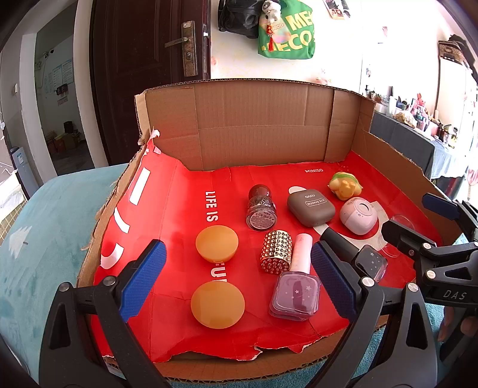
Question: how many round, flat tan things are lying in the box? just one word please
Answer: two

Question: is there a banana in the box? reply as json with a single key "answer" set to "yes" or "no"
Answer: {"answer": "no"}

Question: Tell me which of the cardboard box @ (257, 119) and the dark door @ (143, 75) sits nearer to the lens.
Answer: cardboard box

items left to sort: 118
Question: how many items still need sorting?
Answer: there are 118 items left to sort.

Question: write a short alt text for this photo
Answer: a robot gripper reaches over a cardboard box lined with red plastic and holding assorted small items.

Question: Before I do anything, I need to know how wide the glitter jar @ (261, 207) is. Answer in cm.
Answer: 2.7

